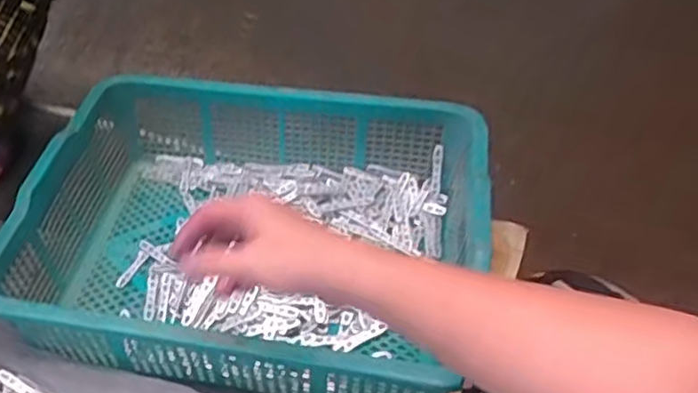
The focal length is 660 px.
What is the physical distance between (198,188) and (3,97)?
0.875 feet

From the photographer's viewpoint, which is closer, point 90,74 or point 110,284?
point 110,284

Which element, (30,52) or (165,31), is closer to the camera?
(30,52)

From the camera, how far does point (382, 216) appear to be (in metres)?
0.817

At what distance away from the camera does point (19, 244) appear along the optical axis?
64.0 cm

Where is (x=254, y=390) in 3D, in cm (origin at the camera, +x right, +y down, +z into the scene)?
(-9.5, 19.5, 64.4)

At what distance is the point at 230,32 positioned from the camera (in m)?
1.413

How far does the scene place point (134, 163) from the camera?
0.877 metres

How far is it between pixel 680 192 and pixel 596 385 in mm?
1549

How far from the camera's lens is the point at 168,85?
2.693ft

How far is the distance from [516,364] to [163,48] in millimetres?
1291

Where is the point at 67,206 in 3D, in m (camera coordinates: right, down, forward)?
(-0.330, 0.011, 0.741)

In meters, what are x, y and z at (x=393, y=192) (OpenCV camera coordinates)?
(0.054, -0.004, 0.846)

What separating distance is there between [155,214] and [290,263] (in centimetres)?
48.9

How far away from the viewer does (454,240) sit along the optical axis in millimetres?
752

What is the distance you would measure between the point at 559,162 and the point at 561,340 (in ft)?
3.633

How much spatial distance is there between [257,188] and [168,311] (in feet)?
0.693

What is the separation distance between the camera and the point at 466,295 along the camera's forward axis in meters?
0.381

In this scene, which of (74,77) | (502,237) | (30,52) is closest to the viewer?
(30,52)

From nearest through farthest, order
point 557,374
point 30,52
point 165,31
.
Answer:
point 557,374 < point 30,52 < point 165,31

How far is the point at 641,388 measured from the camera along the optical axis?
355 mm

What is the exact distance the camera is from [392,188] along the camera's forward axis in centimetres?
84.9

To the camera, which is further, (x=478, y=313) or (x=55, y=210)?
(x=55, y=210)
